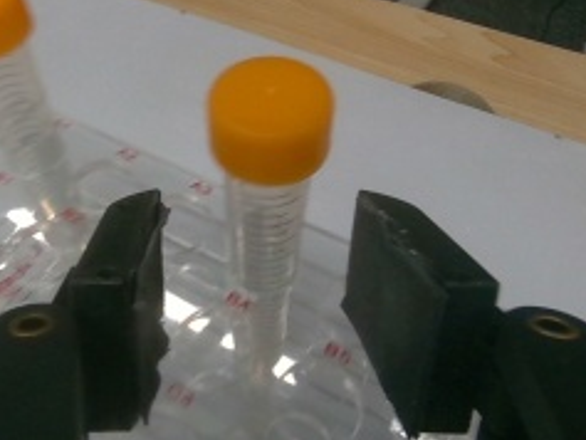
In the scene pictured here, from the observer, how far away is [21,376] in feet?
0.180

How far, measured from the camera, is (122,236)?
0.265ft

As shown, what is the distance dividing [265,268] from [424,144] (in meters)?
0.158

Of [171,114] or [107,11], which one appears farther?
[107,11]

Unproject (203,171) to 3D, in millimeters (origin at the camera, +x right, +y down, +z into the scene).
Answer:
(-39, -21, 232)

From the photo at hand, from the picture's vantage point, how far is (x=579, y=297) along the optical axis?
21.4cm

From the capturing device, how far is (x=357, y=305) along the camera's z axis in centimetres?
9.9

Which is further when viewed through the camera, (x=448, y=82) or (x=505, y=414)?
(x=448, y=82)

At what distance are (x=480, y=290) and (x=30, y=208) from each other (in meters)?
0.108

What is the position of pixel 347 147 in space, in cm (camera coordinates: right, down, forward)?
(2.3, -3.3, 24.8)

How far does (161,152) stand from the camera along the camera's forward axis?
0.236m

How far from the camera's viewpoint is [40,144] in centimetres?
12.9

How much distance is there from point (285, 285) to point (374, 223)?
0.035 m

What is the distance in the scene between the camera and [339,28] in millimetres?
333

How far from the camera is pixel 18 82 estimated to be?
11.2cm

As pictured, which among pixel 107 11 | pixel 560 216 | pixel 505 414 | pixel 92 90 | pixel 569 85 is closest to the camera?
pixel 505 414

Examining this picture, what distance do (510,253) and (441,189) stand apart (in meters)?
0.037

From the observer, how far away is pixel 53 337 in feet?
0.203

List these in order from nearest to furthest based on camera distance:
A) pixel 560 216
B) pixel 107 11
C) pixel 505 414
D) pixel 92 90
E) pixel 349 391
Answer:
1. pixel 505 414
2. pixel 349 391
3. pixel 560 216
4. pixel 92 90
5. pixel 107 11

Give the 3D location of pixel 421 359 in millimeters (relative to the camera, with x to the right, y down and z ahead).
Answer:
(18, 20, 80)

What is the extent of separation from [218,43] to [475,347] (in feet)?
0.797

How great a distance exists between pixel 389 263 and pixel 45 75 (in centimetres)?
23.7

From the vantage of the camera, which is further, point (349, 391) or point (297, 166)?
point (349, 391)
